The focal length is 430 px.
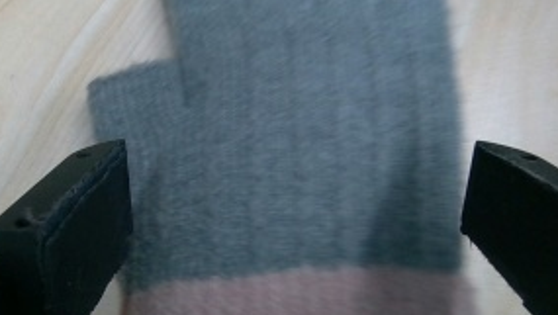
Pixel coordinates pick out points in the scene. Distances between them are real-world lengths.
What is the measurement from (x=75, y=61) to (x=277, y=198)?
8.3cm

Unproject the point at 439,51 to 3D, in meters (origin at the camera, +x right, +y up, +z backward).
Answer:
(0.057, 0.038, -0.153)

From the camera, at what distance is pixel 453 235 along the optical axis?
13.5cm

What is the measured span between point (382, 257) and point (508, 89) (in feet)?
0.257

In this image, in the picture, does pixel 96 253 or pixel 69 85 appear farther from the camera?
pixel 69 85

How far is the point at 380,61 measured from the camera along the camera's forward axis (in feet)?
0.476

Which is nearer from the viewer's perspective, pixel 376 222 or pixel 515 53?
pixel 376 222

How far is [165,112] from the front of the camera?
0.134m

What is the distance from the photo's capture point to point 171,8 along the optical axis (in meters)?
0.146

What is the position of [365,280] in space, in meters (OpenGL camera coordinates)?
(0.026, -0.037, -0.131)

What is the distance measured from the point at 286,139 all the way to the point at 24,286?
86 millimetres

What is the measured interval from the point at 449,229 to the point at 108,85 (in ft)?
0.385

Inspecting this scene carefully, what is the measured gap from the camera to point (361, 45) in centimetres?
14.6

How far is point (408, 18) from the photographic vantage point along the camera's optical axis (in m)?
0.153

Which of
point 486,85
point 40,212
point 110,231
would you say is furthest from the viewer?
point 486,85

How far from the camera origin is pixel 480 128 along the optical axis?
15.0 cm

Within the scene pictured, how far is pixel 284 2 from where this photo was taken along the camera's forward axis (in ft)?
0.473
